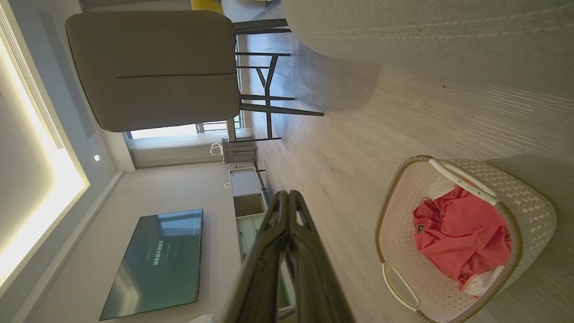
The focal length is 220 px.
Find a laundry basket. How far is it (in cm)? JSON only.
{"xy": [421, 287], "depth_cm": 44.8}
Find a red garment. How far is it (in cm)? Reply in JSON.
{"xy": [461, 230], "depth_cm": 39.1}
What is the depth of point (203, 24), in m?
0.81
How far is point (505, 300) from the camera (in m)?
0.38
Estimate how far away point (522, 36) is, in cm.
11.1
